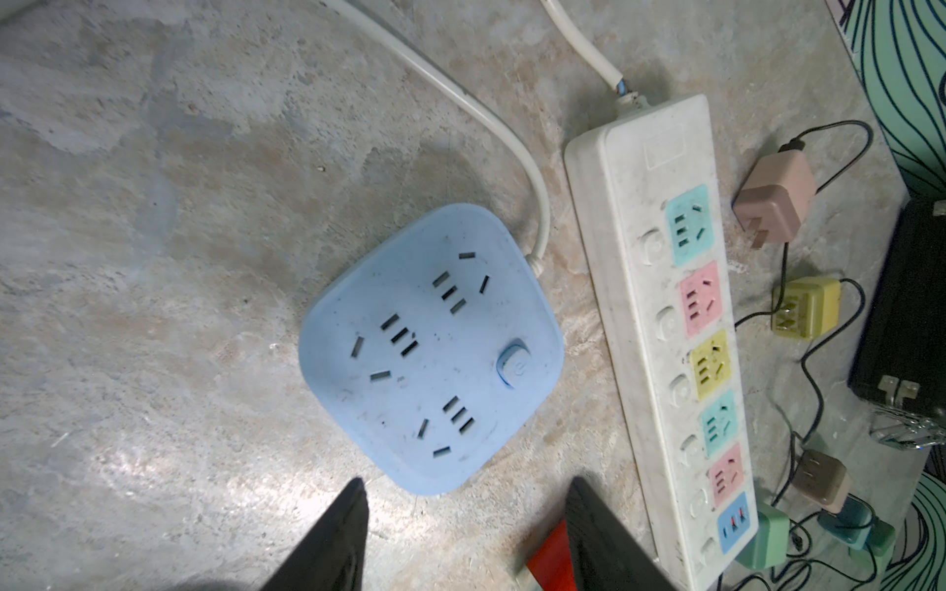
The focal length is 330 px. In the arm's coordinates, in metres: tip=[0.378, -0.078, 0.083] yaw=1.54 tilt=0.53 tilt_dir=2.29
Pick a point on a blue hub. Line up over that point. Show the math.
Blue hub: pixel (430, 352)
Spot straight below the gripper: (425, 424)
Error right in the image: about 0.002 m
Error up in the image: about 0.027 m
Image right, in the arm's axes = (cos(yaw), sin(yaw)) = (cos(1.54), sin(1.54)) = (0.031, 1.000)
Image up, in the arm's axes = (-sin(yaw), cos(yaw)) = (-1.000, 0.031)
Move = error right * image right + error up * image up = 0.002 * (0.031, 1.000) + 0.027 * (-1.000, 0.031) = (-0.027, 0.003) m
Target = tip + move = (0.378, -0.078) + (-0.027, 0.003) = (0.351, -0.075) m
Length of the move = sqrt((-0.027)^2 + 0.003^2) = 0.027 m
Lined up already (within 0.02 m)? 0.027 >= 0.02, so no
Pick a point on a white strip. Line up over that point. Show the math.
White strip: pixel (665, 332)
Spot straight below the gripper: (425, 424)
Error right in the image: about 0.140 m
Error up in the image: about 0.022 m
Image right, in the arm's axes = (cos(yaw), sin(yaw)) = (cos(1.54), sin(1.54)) = (0.031, 1.000)
Image up, in the arm's axes = (-sin(yaw), cos(yaw)) = (-1.000, 0.031)
Move = error right * image right + error up * image up = 0.140 * (0.031, 1.000) + 0.022 * (-1.000, 0.031) = (-0.018, 0.141) m
Target = tip + move = (0.378, -0.078) + (-0.018, 0.141) = (0.360, 0.063) m
Length of the move = sqrt((-0.018)^2 + 0.141^2) = 0.142 m
Lined up already (within 0.02 m)? 0.142 >= 0.02, so no
